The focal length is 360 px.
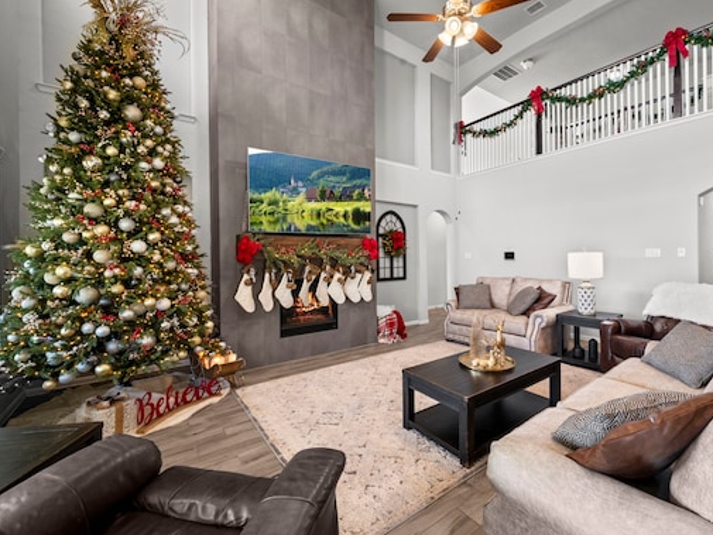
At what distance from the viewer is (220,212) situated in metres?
3.92

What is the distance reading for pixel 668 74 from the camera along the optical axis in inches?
160

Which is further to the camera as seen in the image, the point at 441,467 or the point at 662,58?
the point at 662,58

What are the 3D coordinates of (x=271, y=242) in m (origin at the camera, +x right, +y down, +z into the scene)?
(-0.92, -0.29, 4.16)

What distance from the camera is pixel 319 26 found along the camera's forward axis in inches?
182

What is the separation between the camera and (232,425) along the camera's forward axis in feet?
8.94

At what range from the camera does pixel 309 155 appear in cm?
451

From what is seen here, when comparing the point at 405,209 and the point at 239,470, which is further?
the point at 405,209

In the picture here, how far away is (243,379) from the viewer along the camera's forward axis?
374cm

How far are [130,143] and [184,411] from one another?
208 cm

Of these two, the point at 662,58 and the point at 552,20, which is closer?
the point at 662,58

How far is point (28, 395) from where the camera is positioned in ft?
11.2

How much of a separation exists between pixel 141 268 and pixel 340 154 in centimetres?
283

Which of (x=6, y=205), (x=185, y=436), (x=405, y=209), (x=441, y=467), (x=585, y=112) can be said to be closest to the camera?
(x=441, y=467)

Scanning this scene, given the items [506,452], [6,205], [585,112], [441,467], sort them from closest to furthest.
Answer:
[506,452]
[441,467]
[6,205]
[585,112]

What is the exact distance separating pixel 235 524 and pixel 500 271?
5.72 meters

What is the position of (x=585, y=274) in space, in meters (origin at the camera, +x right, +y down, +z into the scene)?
(2.67, 0.08, 3.86)

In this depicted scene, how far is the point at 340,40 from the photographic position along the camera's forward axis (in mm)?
4802

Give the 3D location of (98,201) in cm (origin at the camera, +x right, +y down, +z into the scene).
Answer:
(-178, -47, 270)

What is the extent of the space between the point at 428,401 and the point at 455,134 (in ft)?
18.2

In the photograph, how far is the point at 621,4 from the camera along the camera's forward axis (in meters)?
4.82

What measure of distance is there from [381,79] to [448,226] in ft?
9.45

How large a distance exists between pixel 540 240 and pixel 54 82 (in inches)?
243
